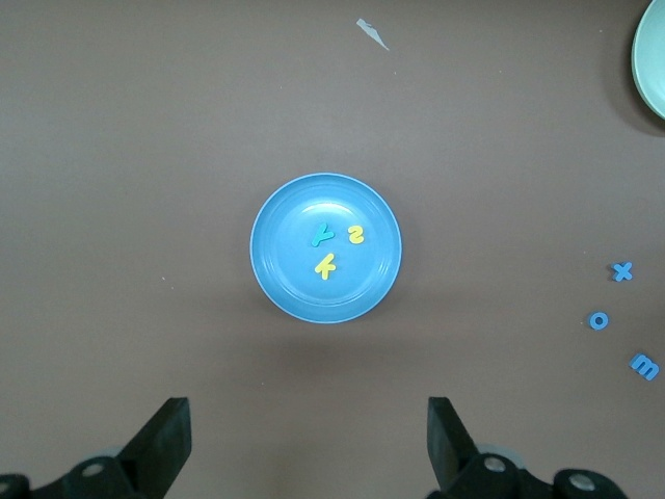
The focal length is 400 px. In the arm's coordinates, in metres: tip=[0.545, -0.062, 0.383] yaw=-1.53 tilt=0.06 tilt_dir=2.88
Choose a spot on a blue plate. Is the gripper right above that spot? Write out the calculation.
Blue plate: pixel (301, 229)
Spot straight below the gripper: (333, 259)
Error right in the image ≈ -0.041 m
Error up in the image ≈ 0.042 m
Image right, in the arm's axes = (cos(yaw), sin(yaw)) = (cos(-1.53), sin(-1.53)) = (0.041, -0.999)
Image up, in the arm's axes = (-sin(yaw), cos(yaw)) = (0.999, 0.041)
Move = error right * image right + error up * image up = -0.041 * (0.041, -0.999) + 0.042 * (0.999, 0.041) = (0.040, 0.043) m
Goal = tip + move = (0.545, -0.062) + (0.040, 0.043) = (0.585, -0.019) m
Length of the move = sqrt(0.040^2 + 0.043^2) = 0.059 m
Lined up (within 0.02 m)? 0.059 >= 0.02, so no
